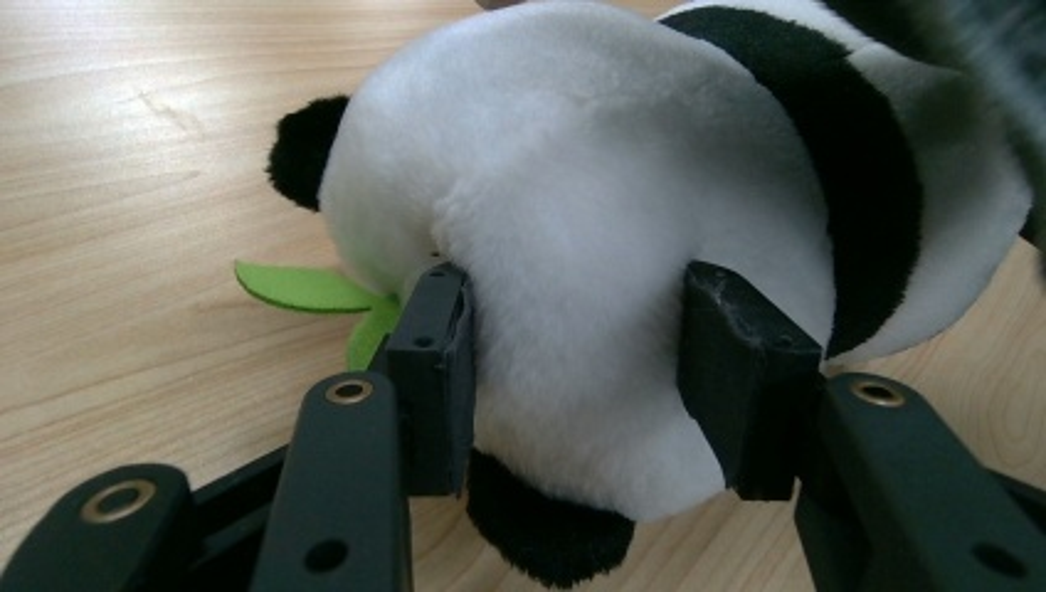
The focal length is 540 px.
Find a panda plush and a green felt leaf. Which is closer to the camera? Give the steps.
Panda plush: at (578, 146), depth ≈ 9.6 cm
Green felt leaf: at (299, 289), depth ≈ 13.3 cm
Comparison: 9.6 < 13.3
Answer: panda plush
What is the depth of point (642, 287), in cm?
9.5
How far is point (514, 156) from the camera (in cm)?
9.5
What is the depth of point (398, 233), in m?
0.108
